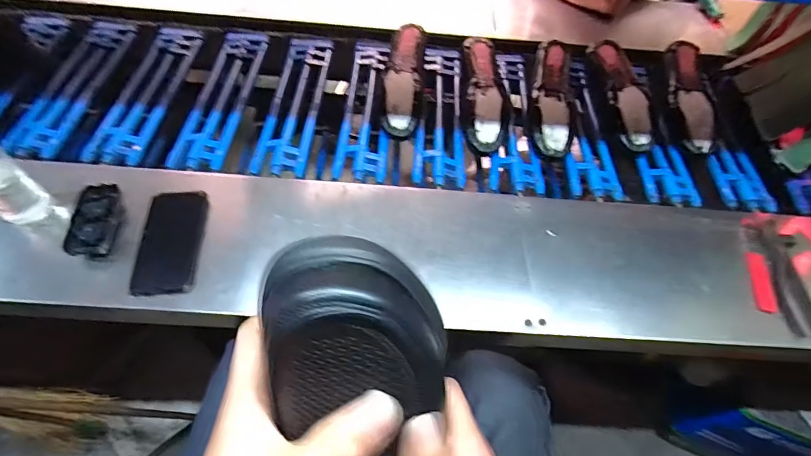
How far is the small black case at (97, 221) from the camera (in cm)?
57.9
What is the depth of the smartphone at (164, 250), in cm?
57.7
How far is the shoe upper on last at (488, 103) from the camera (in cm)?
81.2
